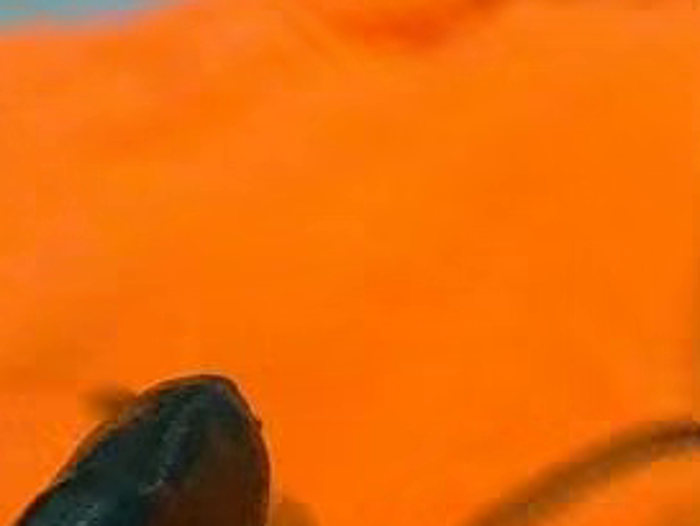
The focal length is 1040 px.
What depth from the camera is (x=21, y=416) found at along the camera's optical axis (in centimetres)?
12.7

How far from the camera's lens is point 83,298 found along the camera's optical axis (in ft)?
0.470

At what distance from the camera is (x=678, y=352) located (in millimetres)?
144

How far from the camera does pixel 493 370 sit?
0.449 ft

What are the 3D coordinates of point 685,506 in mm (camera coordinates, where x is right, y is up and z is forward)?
(40, -29, 119)

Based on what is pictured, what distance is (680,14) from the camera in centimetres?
27.2

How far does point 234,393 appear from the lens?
0.100 meters

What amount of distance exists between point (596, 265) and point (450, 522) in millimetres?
62

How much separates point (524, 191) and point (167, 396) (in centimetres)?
10.1

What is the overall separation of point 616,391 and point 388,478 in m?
0.035

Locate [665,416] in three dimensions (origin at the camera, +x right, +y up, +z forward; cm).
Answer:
(4.2, -2.0, 13.2)

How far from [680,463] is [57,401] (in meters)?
0.076

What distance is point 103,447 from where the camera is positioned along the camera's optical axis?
0.279 ft

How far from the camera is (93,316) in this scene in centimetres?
14.0

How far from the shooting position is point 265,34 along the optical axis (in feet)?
0.866

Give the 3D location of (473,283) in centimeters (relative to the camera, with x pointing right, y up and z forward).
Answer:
(1.8, -0.3, 15.5)
